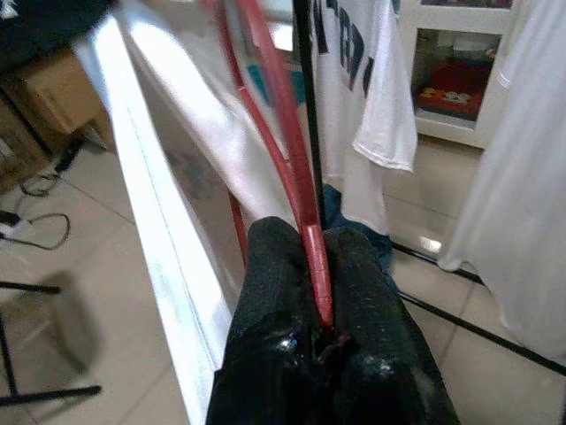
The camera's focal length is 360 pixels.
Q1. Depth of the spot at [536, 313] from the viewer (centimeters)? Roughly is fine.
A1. Somewhere near 75 centimeters.

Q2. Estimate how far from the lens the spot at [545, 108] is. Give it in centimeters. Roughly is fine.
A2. Roughly 57 centimeters.

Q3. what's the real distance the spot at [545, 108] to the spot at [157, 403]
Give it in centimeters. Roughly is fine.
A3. It comes to 100 centimeters.

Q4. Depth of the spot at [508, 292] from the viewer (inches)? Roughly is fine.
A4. The spot at [508, 292] sits about 32 inches away.

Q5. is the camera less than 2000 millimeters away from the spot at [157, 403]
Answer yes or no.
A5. yes

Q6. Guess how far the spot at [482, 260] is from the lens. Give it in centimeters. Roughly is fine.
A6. I'd say 85 centimeters.

